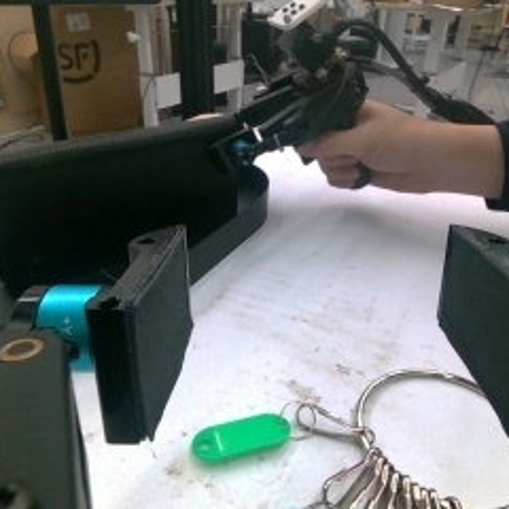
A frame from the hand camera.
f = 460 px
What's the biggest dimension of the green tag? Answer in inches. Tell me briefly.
Probably 1.8 in.
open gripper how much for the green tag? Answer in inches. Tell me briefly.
I'd estimate 0.6 in.
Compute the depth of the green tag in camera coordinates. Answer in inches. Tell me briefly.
Around 8.6 in.
